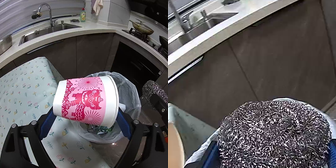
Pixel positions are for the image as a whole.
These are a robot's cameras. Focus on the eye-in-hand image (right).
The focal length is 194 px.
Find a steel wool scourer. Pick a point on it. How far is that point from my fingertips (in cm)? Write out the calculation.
Where the fingertips would meet: pixel (275, 149), depth ≈ 12.9 cm
Steel wool scourer: pixel (274, 145), depth ≈ 10.5 cm
Ahead = object depth - fingertip depth = 10.5 - 12.9 = -2.4 cm
Right of the fingertips ≈ -0.1 cm
Down from the fingertips ≈ -0.9 cm
Distance = √(ahead² + right² + down²) = √((-2.4)² + (-0.1)² + (-0.9)²) = 2.6 cm
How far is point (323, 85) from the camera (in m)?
1.107
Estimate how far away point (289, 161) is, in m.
0.100
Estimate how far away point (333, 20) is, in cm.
88.7
